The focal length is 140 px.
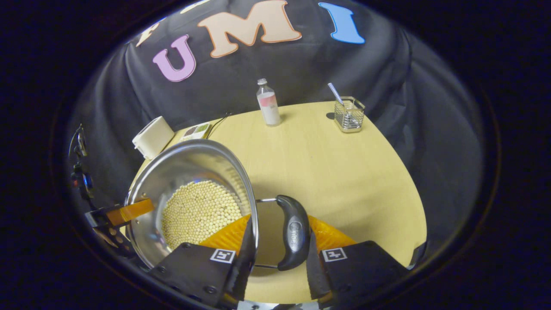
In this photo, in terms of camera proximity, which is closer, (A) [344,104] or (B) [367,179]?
(B) [367,179]

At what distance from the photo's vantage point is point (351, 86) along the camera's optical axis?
491 millimetres

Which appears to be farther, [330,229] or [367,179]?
[367,179]

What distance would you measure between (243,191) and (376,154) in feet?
1.230

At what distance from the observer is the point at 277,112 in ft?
1.550

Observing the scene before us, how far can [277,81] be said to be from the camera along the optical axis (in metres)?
0.515

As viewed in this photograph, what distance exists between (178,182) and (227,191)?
0.373ft

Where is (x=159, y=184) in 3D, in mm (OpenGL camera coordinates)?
(-225, -54, -194)

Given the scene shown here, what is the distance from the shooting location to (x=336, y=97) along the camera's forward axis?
15.12 inches

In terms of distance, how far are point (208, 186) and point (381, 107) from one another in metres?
0.843

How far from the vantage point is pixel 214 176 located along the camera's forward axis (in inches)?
8.29

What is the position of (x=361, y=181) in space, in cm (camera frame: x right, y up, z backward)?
(20.7, -6.2, -28.6)

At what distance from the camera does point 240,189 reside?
16.4 cm

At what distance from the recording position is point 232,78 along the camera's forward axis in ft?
1.629

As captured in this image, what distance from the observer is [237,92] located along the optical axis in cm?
56.1

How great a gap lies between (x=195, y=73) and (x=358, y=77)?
0.753 meters

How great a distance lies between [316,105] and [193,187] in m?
0.590

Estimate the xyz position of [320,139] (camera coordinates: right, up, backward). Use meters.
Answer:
(0.137, 0.069, -0.414)

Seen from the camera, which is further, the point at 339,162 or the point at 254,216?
the point at 339,162

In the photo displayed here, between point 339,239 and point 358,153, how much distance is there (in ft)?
1.102

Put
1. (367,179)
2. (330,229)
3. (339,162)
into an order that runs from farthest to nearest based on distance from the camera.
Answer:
(339,162)
(367,179)
(330,229)

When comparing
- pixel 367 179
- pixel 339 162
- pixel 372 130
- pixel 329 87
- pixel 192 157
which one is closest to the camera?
pixel 192 157

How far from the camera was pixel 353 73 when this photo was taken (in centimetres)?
43.1
